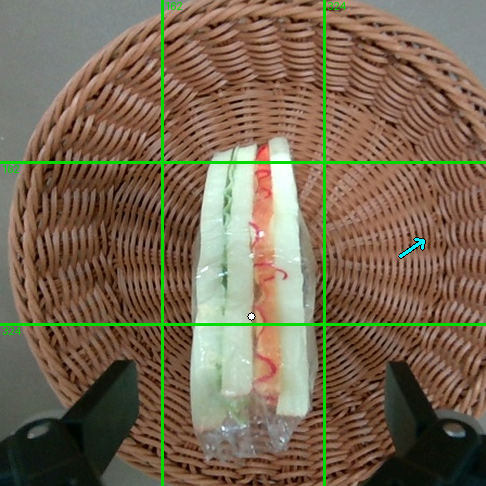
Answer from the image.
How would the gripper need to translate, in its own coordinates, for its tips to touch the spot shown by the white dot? That's 7 mm left, 14 mm up and 19 mm forward.
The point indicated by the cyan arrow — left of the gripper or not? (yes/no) no
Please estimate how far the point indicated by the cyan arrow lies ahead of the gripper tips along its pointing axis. Roughly 110 mm ahead of the tips.
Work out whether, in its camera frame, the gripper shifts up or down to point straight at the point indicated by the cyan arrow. Direction: up.
